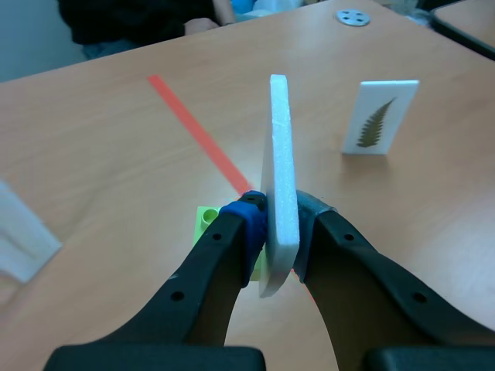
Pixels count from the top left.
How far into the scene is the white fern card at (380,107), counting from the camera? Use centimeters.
Roughly 36.4cm.
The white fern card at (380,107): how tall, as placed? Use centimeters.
Roughly 9.9cm.
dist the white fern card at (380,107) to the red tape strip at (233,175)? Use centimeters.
Roughly 19.6cm.
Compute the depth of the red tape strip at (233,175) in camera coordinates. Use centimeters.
Roughly 37.9cm.
